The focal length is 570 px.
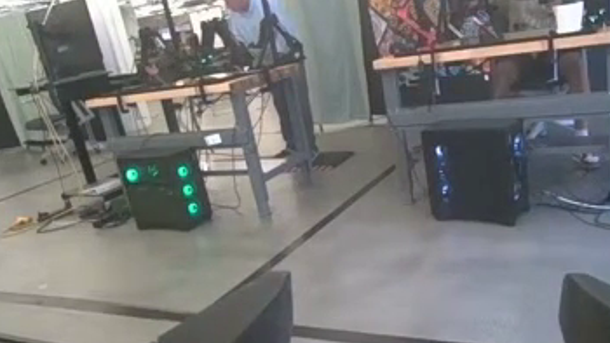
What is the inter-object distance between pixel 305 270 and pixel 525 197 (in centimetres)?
112.2

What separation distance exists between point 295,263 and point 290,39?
5.298 ft

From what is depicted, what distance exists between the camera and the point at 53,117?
14.113 ft

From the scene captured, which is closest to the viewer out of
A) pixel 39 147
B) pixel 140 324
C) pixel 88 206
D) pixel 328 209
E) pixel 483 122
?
pixel 140 324

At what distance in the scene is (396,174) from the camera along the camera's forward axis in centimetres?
369.1

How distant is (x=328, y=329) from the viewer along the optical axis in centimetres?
206.0

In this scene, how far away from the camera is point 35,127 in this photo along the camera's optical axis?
4.807 metres

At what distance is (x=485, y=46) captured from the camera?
2718mm

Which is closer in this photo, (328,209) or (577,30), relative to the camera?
(577,30)

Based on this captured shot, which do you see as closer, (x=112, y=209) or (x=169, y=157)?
(x=169, y=157)

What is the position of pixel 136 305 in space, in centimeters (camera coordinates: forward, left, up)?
(258.7, 72.4, -58.9)

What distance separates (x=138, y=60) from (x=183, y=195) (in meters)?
0.913

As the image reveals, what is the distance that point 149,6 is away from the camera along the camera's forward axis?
3.992 m

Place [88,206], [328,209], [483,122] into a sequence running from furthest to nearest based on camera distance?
[88,206] → [328,209] → [483,122]

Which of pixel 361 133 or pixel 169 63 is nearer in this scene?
pixel 169 63

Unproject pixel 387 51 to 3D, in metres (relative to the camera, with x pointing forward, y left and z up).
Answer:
(3.084, -0.450, 0.640)

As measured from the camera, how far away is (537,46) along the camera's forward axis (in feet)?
8.368

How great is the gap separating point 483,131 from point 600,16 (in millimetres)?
810

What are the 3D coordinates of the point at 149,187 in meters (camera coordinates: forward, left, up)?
(3.597, 0.918, -0.100)

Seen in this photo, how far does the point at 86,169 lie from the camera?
157.59 inches

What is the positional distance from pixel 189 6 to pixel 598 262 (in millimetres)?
2884

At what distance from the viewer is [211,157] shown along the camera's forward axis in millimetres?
3856

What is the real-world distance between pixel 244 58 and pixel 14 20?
2.007 metres
